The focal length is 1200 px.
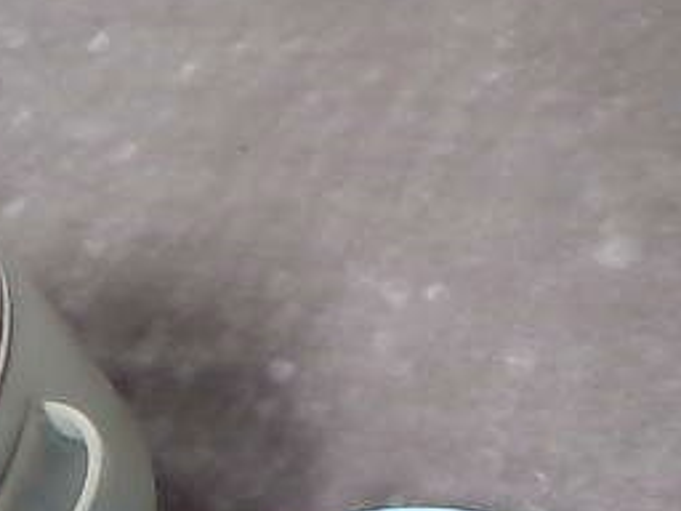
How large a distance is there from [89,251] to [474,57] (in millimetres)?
215

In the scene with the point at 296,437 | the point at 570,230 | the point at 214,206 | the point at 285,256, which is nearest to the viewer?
the point at 296,437

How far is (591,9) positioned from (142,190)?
0.243 meters

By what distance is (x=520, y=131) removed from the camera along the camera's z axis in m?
0.560

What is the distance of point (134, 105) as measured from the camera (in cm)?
66.8

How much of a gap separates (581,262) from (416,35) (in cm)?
19.4

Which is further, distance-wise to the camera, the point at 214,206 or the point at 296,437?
the point at 214,206

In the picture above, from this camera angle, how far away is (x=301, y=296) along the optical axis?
52.6cm

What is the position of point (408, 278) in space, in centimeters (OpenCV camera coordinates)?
(2.9, 1.0, 51.5)

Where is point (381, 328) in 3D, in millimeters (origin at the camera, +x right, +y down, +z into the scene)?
(17, 31, 500)

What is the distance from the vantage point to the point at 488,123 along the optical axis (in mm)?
569

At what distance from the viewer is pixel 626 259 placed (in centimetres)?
48.6

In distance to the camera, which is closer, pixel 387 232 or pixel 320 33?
pixel 387 232

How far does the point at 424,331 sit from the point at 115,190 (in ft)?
0.682

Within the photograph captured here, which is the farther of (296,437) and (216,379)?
(216,379)

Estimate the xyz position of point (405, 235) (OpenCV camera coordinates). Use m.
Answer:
(0.029, -0.009, 0.534)

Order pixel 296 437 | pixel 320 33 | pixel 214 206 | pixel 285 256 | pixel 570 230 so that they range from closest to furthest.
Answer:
1. pixel 296 437
2. pixel 570 230
3. pixel 285 256
4. pixel 214 206
5. pixel 320 33

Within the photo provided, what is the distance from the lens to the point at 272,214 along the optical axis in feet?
1.873

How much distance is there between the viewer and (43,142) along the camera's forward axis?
668 mm

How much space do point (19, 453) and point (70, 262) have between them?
0.836ft

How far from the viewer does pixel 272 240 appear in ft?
1.828

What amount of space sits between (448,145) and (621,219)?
100 mm

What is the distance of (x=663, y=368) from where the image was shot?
0.445m
